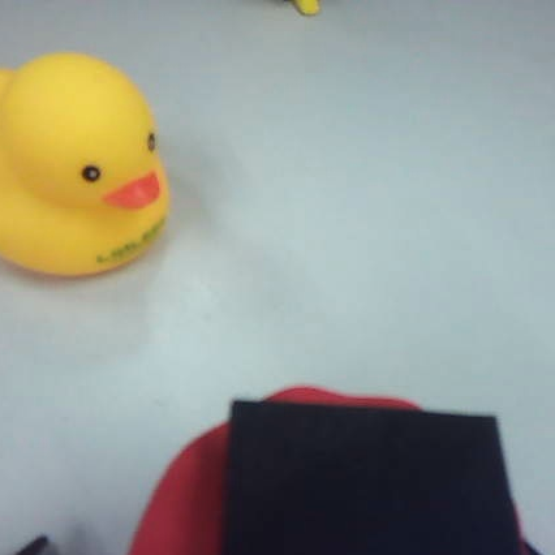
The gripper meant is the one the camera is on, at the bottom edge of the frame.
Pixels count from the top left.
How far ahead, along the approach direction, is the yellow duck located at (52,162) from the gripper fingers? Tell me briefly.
Around 0.038 m to go.
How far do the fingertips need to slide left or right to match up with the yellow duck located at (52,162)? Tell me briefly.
I'd say 0.041 m left.
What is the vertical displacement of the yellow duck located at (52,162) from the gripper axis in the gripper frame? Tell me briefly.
Nudge it 0.052 m up.
